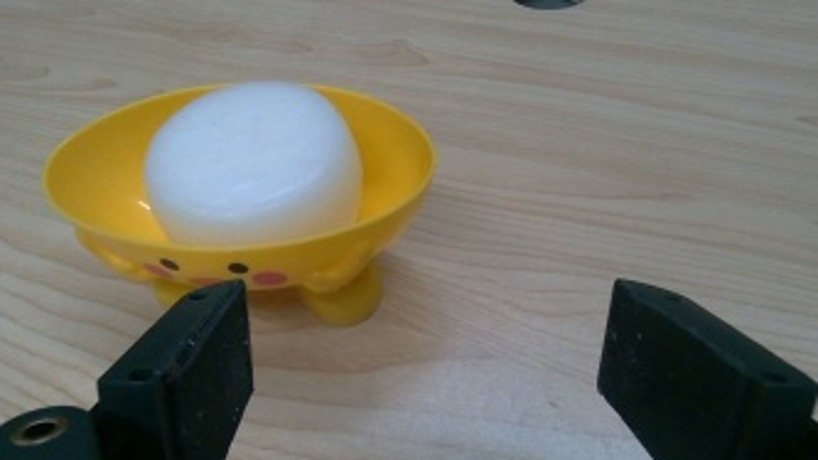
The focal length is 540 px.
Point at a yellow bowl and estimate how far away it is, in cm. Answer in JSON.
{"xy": [323, 264], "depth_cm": 15.3}
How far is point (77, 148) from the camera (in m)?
0.181
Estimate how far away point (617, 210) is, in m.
0.213
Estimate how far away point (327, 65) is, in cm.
28.8
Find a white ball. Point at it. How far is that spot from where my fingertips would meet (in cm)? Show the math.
Where the fingertips would meet: at (424, 326), depth ≈ 11.2 cm
White ball: at (251, 163), depth ≈ 15.2 cm
Forward = object depth - fingertip depth = 15.2 - 11.2 = 4.0 cm
Right of the fingertips ≈ -4.6 cm
Down from the fingertips ≈ -4.4 cm
Straight-line distance = sqrt(forward^2 + right^2 + down^2) = sqrt(4.0^2 + (-4.6)^2 + (-4.4)^2) = 7.5 cm
